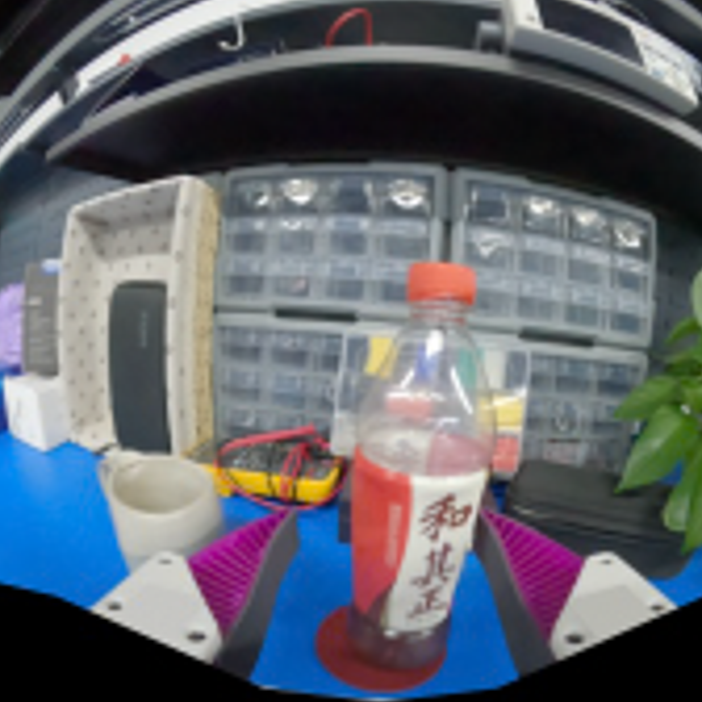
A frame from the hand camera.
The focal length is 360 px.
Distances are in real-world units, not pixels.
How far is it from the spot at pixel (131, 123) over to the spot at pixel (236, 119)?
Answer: 16.6 centimeters
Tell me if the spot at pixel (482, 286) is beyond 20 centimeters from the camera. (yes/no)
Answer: Yes
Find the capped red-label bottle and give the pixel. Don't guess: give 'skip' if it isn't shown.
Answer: (419, 490)
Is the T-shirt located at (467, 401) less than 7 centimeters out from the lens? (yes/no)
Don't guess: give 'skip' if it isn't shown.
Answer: skip
